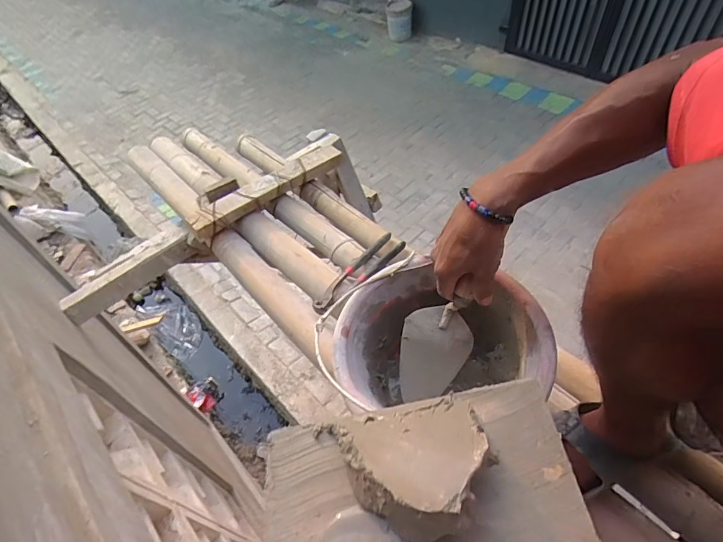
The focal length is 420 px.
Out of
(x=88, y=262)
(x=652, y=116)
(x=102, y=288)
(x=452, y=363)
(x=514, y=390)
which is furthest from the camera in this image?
(x=88, y=262)

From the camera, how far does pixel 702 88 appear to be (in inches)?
12.67

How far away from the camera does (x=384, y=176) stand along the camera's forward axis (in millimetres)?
2911

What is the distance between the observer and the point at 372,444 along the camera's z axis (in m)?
0.224

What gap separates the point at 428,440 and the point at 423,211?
2685 millimetres

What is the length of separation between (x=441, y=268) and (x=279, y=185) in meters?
0.535

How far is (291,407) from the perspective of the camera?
2048 millimetres

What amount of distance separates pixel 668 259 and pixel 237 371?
249.4 centimetres

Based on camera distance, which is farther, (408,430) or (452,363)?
(452,363)

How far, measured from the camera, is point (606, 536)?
1.571ft

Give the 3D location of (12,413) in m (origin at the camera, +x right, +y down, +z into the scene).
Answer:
(-0.307, 0.125, 0.368)

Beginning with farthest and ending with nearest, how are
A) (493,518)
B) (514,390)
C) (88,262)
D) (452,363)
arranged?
(88,262)
(452,363)
(514,390)
(493,518)

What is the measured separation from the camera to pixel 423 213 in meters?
2.828

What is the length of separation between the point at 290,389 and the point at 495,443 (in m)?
1.982

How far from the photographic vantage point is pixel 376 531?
0.213m

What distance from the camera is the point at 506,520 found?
0.684ft

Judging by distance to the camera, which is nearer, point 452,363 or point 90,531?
point 90,531

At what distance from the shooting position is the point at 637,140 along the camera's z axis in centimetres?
39.1

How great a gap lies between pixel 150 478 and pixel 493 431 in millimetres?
551

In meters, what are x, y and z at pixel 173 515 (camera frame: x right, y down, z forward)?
(-0.258, 0.336, 0.572)

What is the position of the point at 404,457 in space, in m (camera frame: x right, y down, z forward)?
(0.021, 0.093, 0.208)

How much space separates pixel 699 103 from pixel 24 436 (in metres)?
0.617

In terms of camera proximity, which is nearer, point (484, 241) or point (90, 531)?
point (90, 531)
